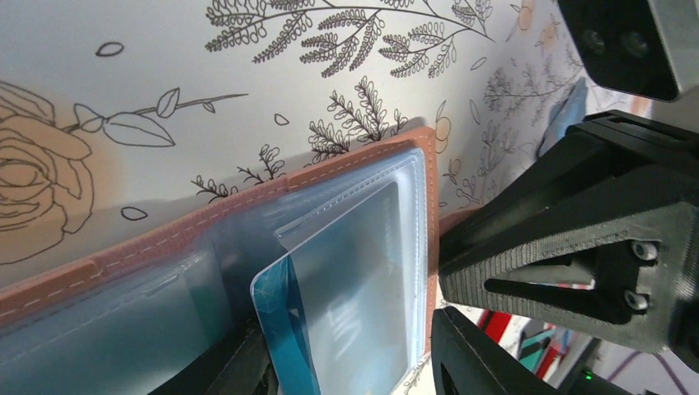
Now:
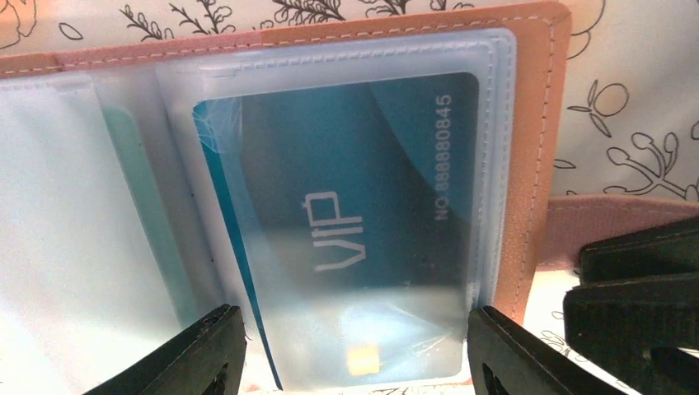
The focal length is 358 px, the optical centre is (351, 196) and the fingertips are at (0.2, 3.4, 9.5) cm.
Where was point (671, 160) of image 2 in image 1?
[474, 188]
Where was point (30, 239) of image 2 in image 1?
out of view
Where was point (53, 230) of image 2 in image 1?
out of view
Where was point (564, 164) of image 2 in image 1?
[442, 204]
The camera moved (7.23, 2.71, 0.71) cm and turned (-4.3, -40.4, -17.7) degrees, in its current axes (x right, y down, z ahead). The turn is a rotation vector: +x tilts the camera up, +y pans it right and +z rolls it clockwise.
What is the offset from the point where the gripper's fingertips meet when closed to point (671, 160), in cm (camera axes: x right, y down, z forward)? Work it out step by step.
Match in image 1: (474, 188)
Lens distortion: small
Corrected for the turn = (474, 188) rotated by (4.3, 40.4, 17.7) degrees = (946, 275)
Disparity in x = 946 − 671 = 275 px
Pixels from centre = 946 − 351 = 595 px
Depth = (focal length × move right − pixels from centre × move ahead) ÷ disparity = (358 × 7.23 − 595 × 0.71) ÷ 275 = (2588.34 − 422.45) ÷ 275 = 2165.89 ÷ 275 = 7.9 cm
Right of the camera = (x − centre x) × depth ÷ focal length = (671 − 351) × 7.9 ÷ 358 = 7.1 cm
Down from the camera = (y − centre y) × depth ÷ focal length = (160 − 196) × 7.9 ÷ 358 = -0.8 cm
Offset = (right, down, depth) − fingertips = (7.1, -0.8, 7.9) − (0.2, 3.4, 9.5) = (6.9, -4.2, -1.6) cm
Would closing now pinch that exact spot? no
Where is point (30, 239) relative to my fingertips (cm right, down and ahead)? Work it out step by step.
Match in image 1: out of view, so can't triangulate
Estimated depth ≈ 9.3 cm
Right of the camera ≈ -8.5 cm
Down from the camera ≈ 1.1 cm
Offset = (right, down, depth) − fingertips = (-8.5, 1.1, 9.3) − (0.2, 3.4, 9.5) = (-8.7, -2.3, -0.2) cm
Would closing now pinch that exact spot? no
